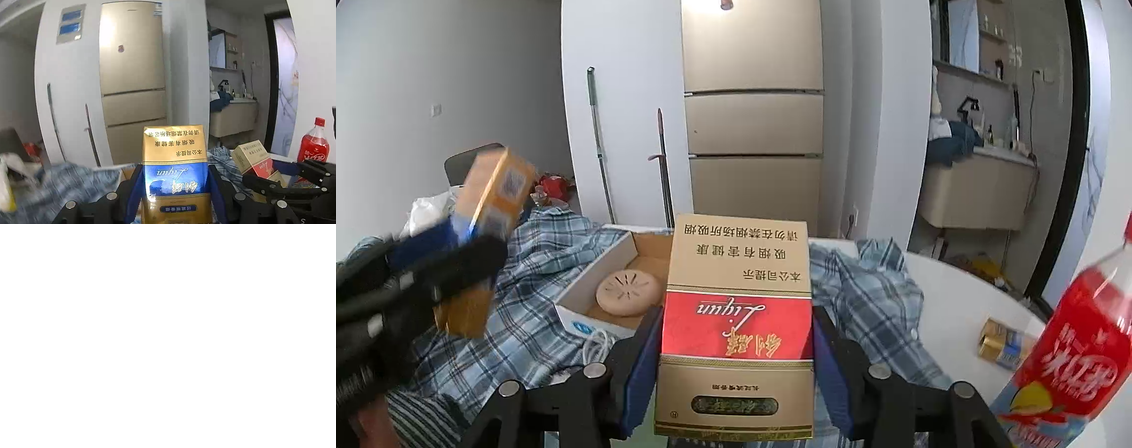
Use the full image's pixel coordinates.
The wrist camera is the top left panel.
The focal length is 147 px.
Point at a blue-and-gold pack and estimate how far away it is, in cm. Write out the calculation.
Pixel: (176, 179)
Edge pixels: (144, 179), (208, 177)
Apparent size = sqrt((208 - 144)**2 + (179 - 177)**2) = 64 px
True size ~ 4.9 cm
Distance from the camera = focal length * true size / apparent size = 147 * 4.9 / 64 = 11.3 cm
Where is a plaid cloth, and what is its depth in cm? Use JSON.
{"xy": [64, 184], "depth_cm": 31.6}
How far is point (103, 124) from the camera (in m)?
1.510
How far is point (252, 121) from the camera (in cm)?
176.8
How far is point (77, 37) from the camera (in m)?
1.105
